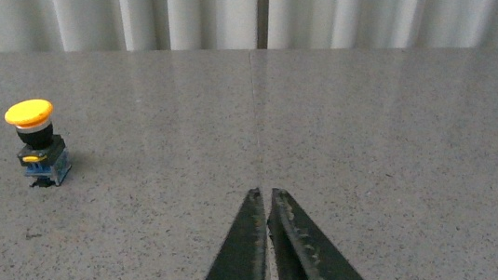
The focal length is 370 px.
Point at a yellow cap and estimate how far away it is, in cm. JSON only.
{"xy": [30, 113], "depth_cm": 31.4}
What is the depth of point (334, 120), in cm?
44.5
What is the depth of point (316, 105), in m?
0.478
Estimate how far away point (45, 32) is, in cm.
70.3
